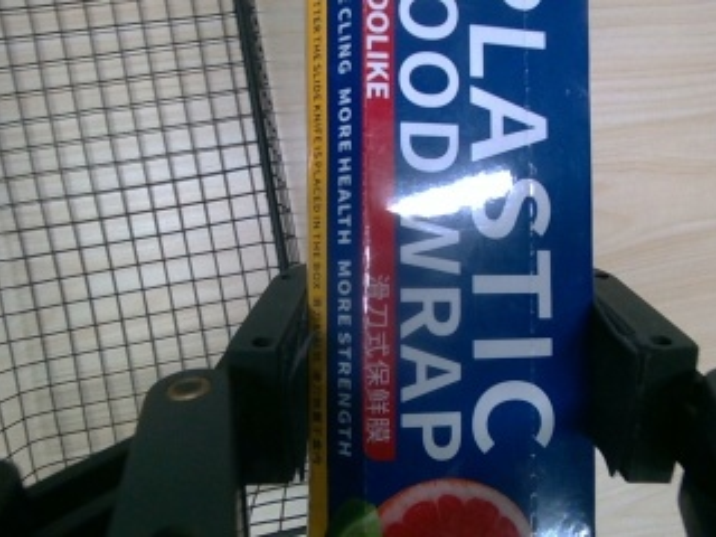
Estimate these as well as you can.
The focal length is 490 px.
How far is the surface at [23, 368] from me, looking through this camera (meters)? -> 0.253 m
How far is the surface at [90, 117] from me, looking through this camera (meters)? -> 0.248 m
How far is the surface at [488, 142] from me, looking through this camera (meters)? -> 0.081 m
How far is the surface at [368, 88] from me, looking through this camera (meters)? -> 0.080 m
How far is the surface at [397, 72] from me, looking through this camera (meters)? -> 0.080 m
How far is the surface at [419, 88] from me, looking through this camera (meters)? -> 0.081 m
